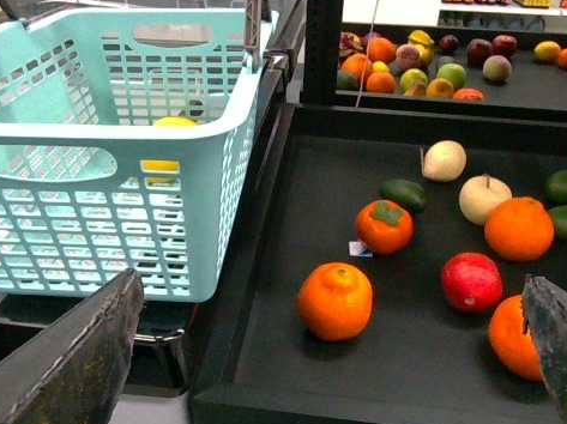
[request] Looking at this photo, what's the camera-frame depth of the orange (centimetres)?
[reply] 53.3 centimetres
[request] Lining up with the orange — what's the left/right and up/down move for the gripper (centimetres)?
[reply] Right: 4.3 centimetres and down: 30.7 centimetres
